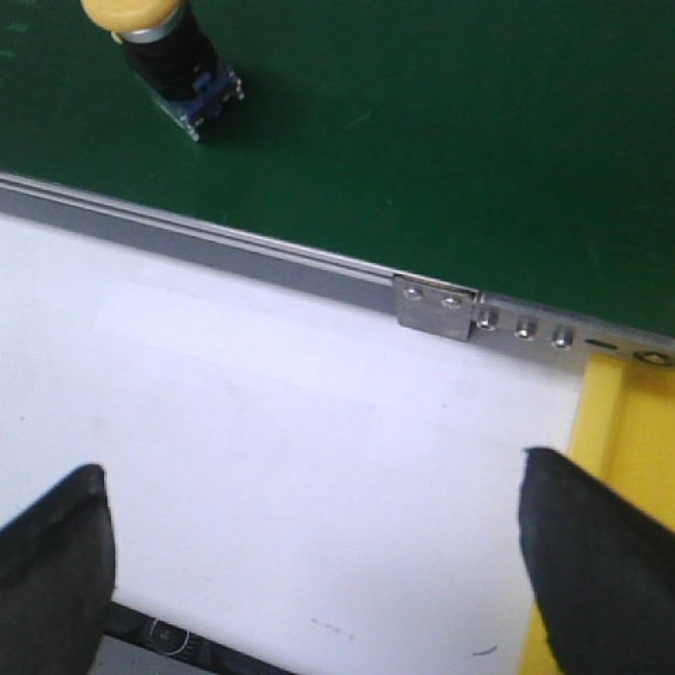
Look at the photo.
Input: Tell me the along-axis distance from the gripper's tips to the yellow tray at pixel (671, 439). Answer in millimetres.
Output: 168 millimetres.
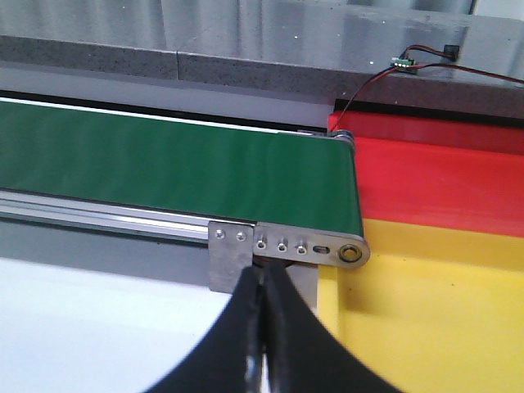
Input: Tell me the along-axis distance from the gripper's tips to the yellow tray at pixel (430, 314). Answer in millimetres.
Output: 160 millimetres.
